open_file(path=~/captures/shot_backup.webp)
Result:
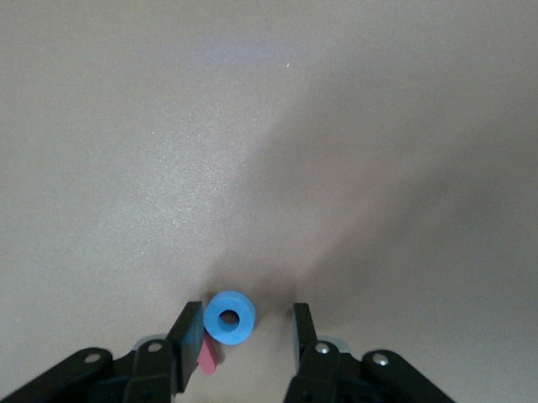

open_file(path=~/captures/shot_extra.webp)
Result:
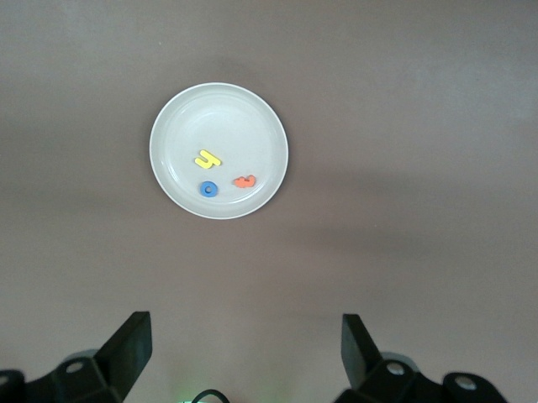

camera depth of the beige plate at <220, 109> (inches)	18.5
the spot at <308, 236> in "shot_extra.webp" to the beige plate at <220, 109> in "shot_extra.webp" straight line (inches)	9.6
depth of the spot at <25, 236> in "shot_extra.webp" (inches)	20.6
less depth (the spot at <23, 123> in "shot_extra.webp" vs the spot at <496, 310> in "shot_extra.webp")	spot at <23, 123> in "shot_extra.webp"
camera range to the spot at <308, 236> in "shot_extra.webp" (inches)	21.3
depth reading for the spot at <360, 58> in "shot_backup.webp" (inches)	5.9
